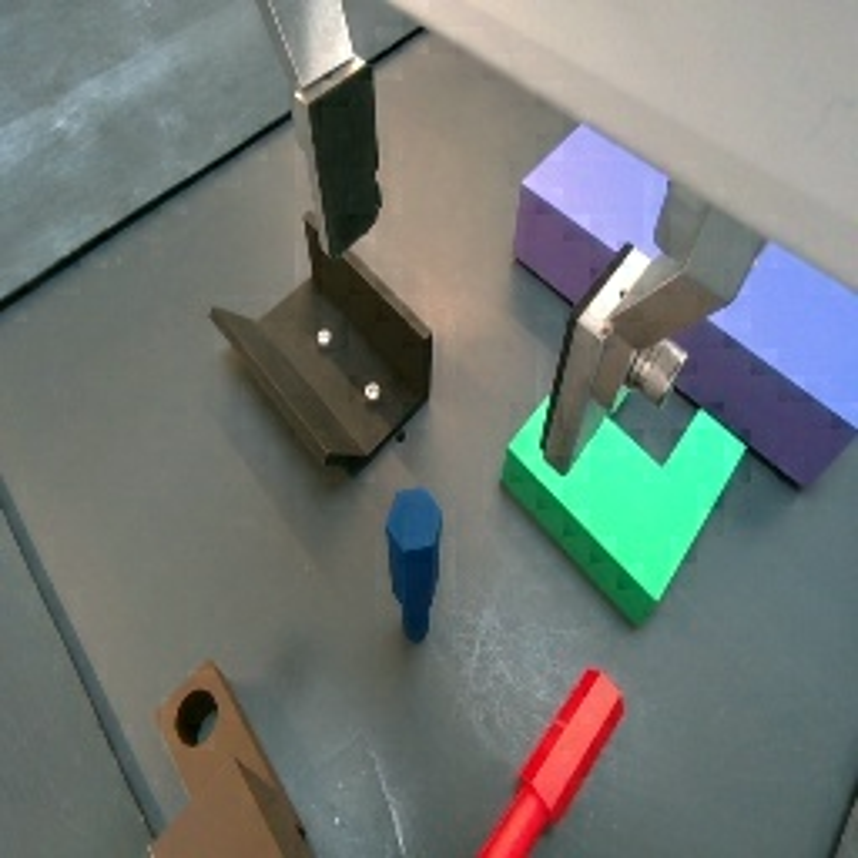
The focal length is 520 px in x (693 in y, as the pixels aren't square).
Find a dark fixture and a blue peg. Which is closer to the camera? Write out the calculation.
Dark fixture: pixel (336, 363), depth: about 36.0 cm
Blue peg: pixel (410, 554), depth: about 20.3 cm
Compare the depths: 20.3 < 36.0
Closer: blue peg
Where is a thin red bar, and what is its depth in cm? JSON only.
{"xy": [554, 765], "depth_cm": 24.1}
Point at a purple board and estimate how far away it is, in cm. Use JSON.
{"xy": [795, 340], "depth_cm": 30.5}
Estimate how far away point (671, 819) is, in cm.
24.9
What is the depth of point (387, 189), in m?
0.449
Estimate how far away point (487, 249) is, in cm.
41.7
